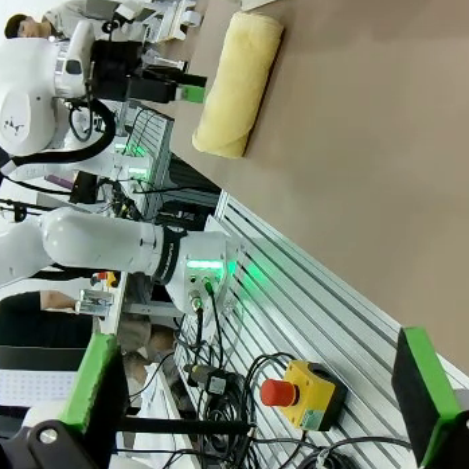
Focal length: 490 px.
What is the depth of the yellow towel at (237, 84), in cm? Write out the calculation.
Real span ~ 20.8 cm
Endpoints: (215, 154), (260, 15)
Span in the image = sqrt((260 - 215)**2 + (154 - 15)**2) = 146 px
Distance from the camera = focal length * real span / span in the image = 490 * 20.8 / 146 = 69.8 cm
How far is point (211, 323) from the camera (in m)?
1.044
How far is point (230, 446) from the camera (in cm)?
84.3
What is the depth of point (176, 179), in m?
2.030
